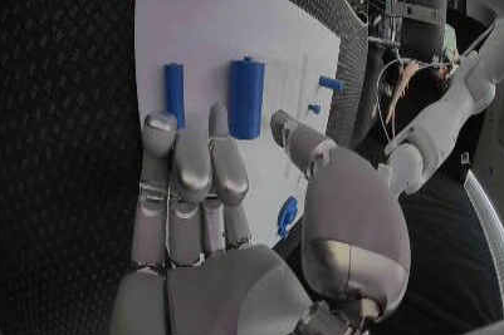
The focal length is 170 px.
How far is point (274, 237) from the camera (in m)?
0.354
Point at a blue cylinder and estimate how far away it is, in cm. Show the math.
Pixel: (245, 77)
Opposite edges: (229, 97), (262, 97)
Size in the image = 262 − 229 = 33 px
Real size ≈ 2.9 cm
Depth = focal length × real size ÷ size in the image = 170 × 2.9 ÷ 33 = 14.9 cm
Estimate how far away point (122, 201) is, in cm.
11.7
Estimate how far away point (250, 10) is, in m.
0.150
